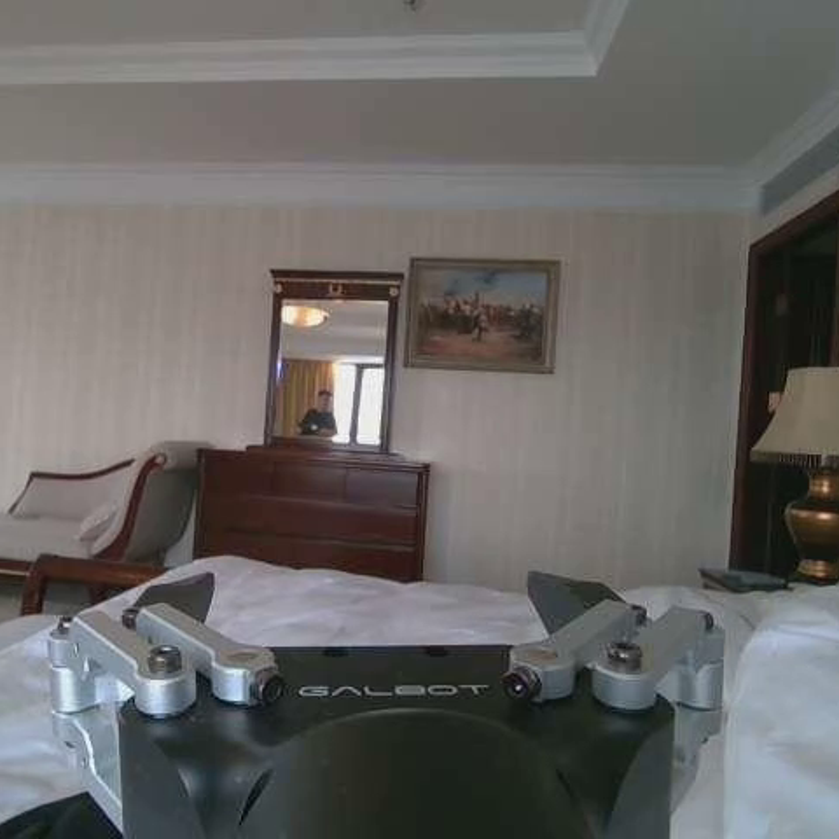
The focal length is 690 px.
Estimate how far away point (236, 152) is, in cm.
366.7
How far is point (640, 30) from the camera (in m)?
2.40
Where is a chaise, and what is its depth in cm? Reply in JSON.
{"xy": [124, 511], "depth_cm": 319.0}
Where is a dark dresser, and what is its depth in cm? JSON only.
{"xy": [291, 506], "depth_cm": 333.8}
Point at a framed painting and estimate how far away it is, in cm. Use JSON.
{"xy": [478, 313], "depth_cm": 365.4}
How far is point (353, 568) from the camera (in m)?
3.28
